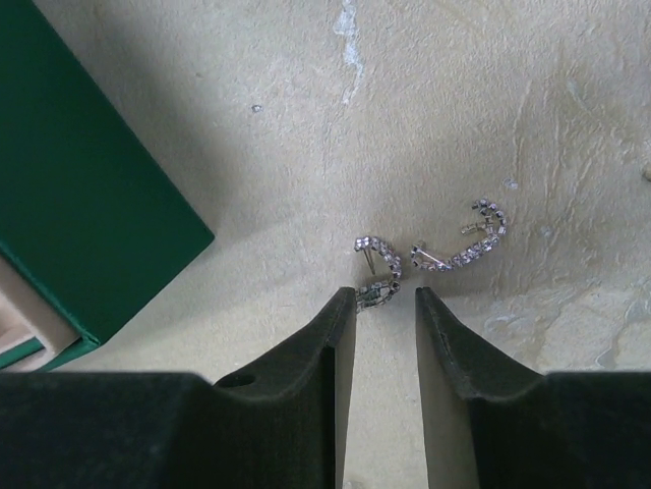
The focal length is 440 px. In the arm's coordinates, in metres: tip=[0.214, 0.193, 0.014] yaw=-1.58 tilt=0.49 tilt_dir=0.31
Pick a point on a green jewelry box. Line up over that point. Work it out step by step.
Green jewelry box: at (65, 194)
Going straight down, the gripper lands at: (387, 287)
Gap right in the picture: about -0.077 m
Gap up in the picture: about 0.042 m
Picture right, in the arm's axes = (cos(yaw), sin(yaw)) = (cos(-1.58), sin(-1.58)) = (-0.009, -1.000)
Picture up, in the arm's axes = (-sin(yaw), cos(yaw)) = (1.000, -0.009)
Move = gap right * picture right + gap up * picture up = -0.077 * (-0.009, -1.000) + 0.042 * (1.000, -0.009) = (0.043, 0.077) m
Target = tip + move = (0.214, 0.193) + (0.043, 0.077) = (0.257, 0.270) m
Distance to move = sqrt(0.043^2 + 0.077^2) = 0.088 m
Lined up to begin with (within 0.02 m)? 0.088 >= 0.02, so no
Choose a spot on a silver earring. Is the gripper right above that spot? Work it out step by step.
Silver earring: at (427, 262)
Going straight down, the gripper lands at: (387, 287)
Gap right in the picture: about 0.014 m
Gap up in the picture: about 0.011 m
Picture right, in the arm's axes = (cos(yaw), sin(yaw)) = (cos(-1.58), sin(-1.58)) = (-0.009, -1.000)
Picture up, in the arm's axes = (-sin(yaw), cos(yaw)) = (1.000, -0.009)
Move = gap right * picture right + gap up * picture up = 0.014 * (-0.009, -1.000) + 0.011 * (1.000, -0.009) = (0.011, -0.014) m
Target = tip + move = (0.214, 0.193) + (0.011, -0.014) = (0.225, 0.179) m
Distance to move = sqrt(0.011^2 + (-0.014)^2) = 0.018 m
Lined up (within 0.02 m)? 0.018 < 0.02, so yes
